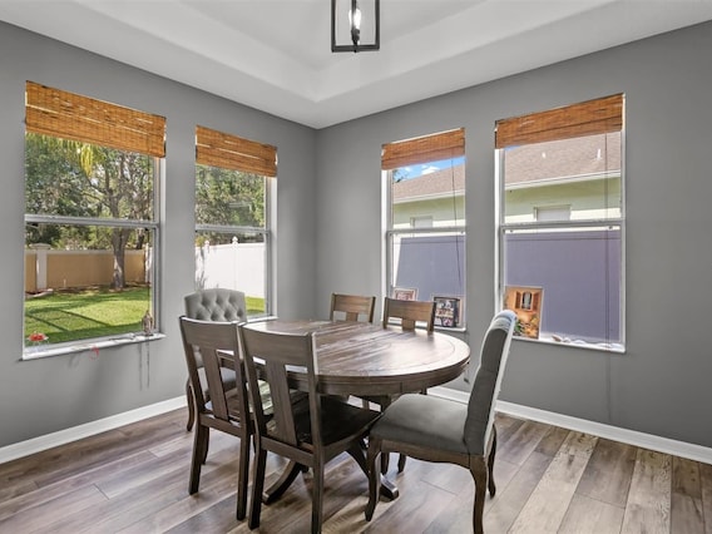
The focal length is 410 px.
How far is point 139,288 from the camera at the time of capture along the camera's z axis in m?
3.31

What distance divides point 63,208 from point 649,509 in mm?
3950

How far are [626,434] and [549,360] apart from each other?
25.8 inches

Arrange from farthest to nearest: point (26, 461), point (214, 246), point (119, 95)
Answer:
point (214, 246) → point (119, 95) → point (26, 461)

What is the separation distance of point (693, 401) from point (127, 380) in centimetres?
390

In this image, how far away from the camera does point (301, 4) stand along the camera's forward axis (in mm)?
2844

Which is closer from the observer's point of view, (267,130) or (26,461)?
(26,461)

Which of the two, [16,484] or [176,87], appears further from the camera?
[176,87]

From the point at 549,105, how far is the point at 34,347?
4.04m

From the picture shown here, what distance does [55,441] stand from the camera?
2.75 metres

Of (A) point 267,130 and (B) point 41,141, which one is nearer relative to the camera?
(B) point 41,141

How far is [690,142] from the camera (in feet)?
8.46

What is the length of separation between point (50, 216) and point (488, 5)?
3296 millimetres

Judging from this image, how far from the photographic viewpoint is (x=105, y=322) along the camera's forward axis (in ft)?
10.3

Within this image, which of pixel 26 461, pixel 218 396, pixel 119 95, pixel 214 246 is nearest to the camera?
pixel 218 396

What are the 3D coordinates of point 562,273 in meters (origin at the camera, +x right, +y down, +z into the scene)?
(1.59, 0.05, 3.15)

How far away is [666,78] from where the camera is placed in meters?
2.65

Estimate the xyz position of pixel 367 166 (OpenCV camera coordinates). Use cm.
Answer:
(12, -104, 423)

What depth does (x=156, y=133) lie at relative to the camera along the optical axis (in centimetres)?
330

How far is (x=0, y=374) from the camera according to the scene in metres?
2.55

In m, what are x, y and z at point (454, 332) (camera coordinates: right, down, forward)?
(0.87, 0.58, 3.63)

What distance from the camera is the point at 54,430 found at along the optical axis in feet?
9.06

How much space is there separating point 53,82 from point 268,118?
1834 millimetres
